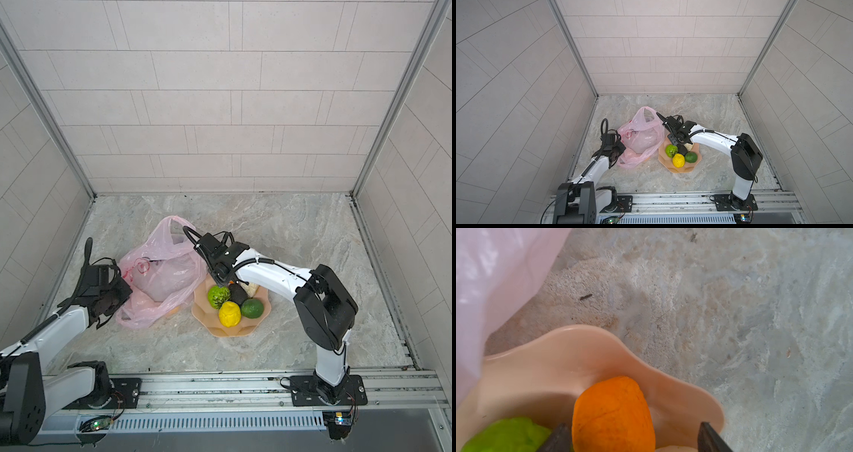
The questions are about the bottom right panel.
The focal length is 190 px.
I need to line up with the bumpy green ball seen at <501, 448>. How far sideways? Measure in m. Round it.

Estimate: 0.07 metres left.

